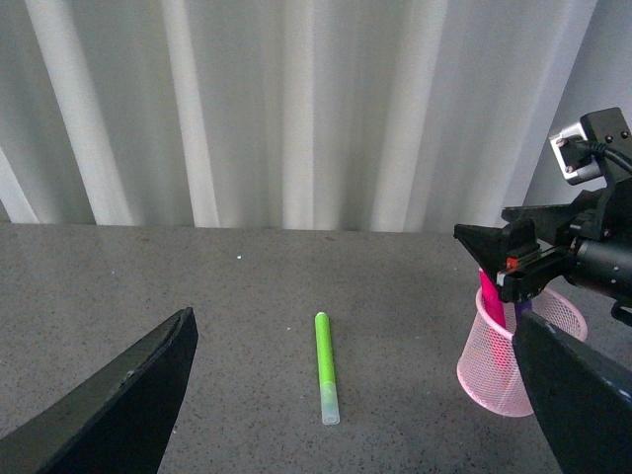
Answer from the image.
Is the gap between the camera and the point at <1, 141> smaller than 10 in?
no
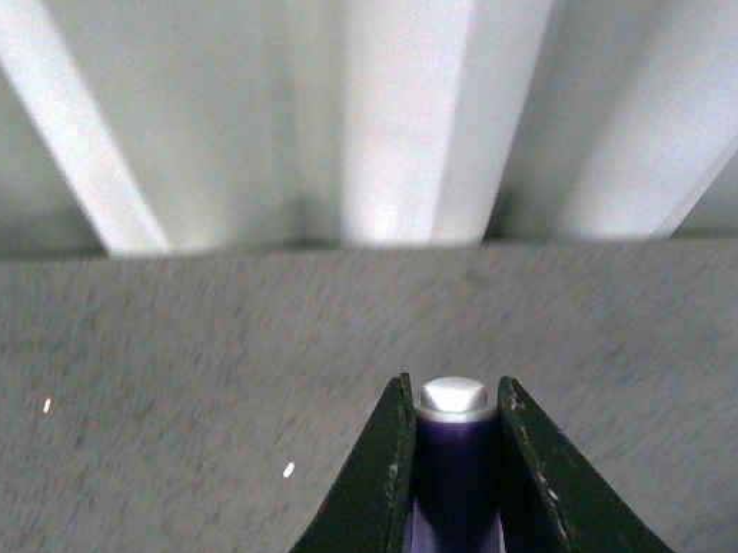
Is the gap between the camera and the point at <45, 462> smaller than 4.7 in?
no
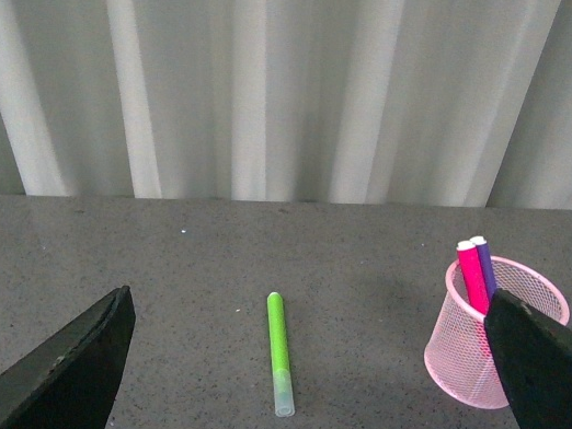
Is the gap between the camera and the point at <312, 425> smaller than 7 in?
no
